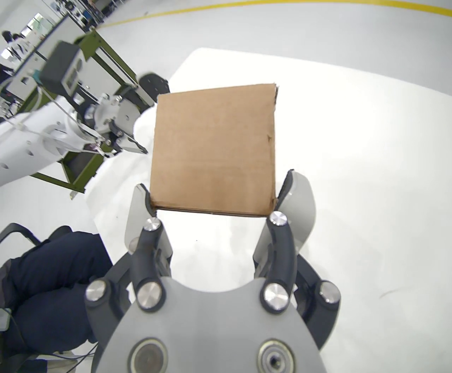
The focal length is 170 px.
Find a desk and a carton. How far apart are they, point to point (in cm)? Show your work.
Desk: pixel (353, 141), depth ~ 24.7 cm
Carton: pixel (213, 151), depth ~ 10.3 cm
Gap across the image ~ 21.4 cm
Depth gap = 24.7 - 10.3 = 14.4 cm
Straight-line distance = sqrt(gap across the image**2 + depth gap**2) = sqrt(21.4**2 + 14.4**2) = 25.8 cm
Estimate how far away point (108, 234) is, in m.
0.408
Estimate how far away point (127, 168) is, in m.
0.467
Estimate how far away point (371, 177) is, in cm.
22.2
